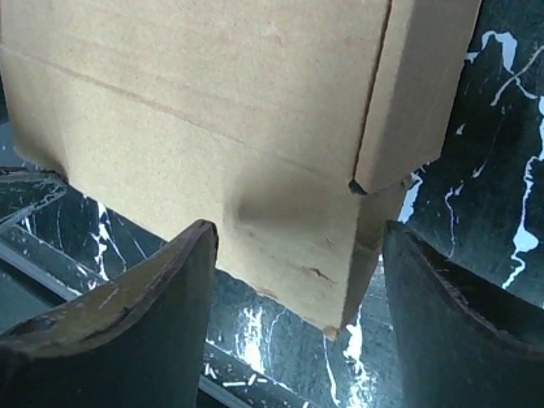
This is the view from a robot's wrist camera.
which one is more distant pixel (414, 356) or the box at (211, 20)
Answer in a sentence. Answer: Depth comparison of pixel (414, 356) and the box at (211, 20): the farther is the box at (211, 20).
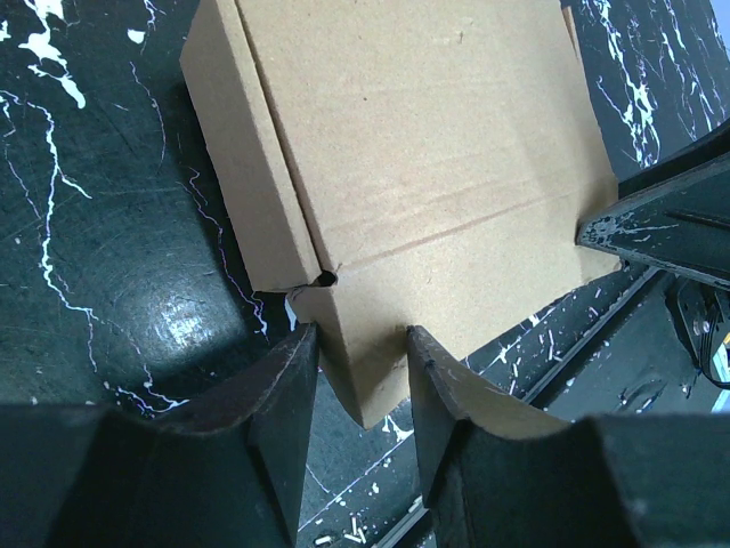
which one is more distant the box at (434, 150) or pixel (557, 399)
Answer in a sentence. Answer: Depth comparison of the box at (434, 150) and pixel (557, 399): the farther is pixel (557, 399).
